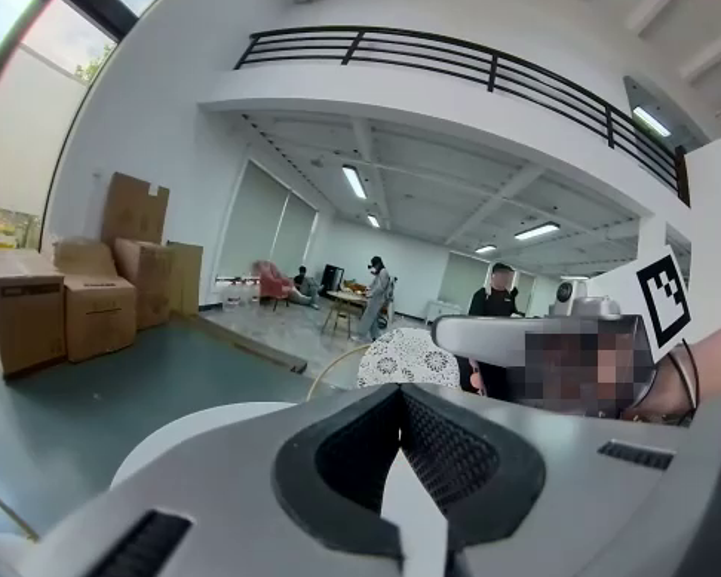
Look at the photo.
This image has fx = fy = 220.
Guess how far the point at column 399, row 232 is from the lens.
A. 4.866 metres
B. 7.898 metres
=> A
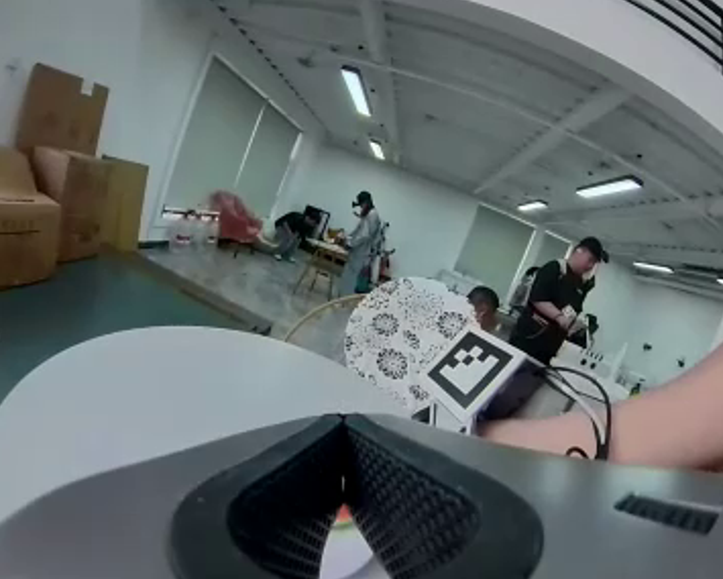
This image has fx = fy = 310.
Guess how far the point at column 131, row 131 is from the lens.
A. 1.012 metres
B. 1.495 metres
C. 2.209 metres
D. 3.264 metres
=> C
